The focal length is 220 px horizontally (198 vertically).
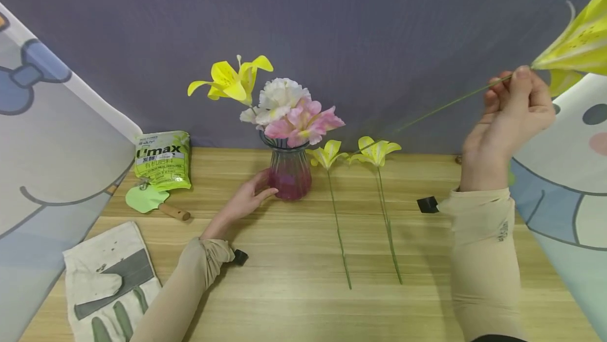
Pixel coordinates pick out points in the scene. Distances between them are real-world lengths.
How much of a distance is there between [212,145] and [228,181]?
5.97 inches

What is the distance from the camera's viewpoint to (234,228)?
50.1 cm

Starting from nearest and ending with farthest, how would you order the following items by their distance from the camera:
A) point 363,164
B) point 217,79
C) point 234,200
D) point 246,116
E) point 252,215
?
point 217,79, point 246,116, point 234,200, point 252,215, point 363,164

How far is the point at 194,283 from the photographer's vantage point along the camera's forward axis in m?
0.37

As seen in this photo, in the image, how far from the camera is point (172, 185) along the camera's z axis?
1.780 feet

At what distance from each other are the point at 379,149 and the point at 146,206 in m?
0.58

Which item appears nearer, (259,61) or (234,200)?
(259,61)

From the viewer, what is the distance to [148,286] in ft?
1.37

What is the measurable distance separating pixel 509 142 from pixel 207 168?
614 mm

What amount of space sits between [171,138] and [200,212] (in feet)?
0.83

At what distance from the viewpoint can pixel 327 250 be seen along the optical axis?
47.0 cm

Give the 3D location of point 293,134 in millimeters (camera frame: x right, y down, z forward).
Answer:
(-15, -62, 342)

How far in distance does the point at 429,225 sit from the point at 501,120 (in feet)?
1.03

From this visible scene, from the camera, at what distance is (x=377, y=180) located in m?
0.59

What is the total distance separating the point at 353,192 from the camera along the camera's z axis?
22.27 inches

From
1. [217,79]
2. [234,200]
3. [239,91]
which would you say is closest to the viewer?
[239,91]

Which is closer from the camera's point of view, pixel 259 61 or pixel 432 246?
pixel 259 61

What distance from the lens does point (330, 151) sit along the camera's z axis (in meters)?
0.55

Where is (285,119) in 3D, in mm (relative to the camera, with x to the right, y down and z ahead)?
(-29, -92, 355)

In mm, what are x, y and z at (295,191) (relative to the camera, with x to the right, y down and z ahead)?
(-17, 52, 509)

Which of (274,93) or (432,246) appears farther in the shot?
(432,246)

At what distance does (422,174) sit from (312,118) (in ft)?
1.23

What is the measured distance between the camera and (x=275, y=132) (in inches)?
13.70
